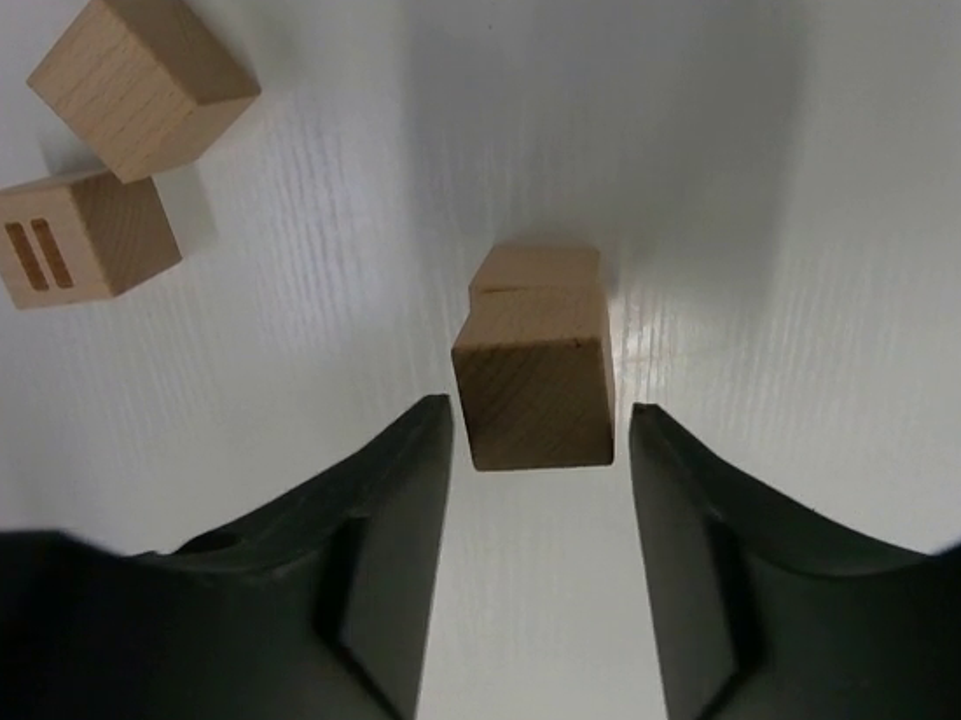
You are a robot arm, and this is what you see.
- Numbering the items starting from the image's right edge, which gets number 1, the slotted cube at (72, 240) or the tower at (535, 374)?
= the tower
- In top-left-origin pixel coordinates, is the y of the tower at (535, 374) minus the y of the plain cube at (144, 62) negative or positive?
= positive
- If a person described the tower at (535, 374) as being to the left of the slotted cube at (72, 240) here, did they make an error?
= yes
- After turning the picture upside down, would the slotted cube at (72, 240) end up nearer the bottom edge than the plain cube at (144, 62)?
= no
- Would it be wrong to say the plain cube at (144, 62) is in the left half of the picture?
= no
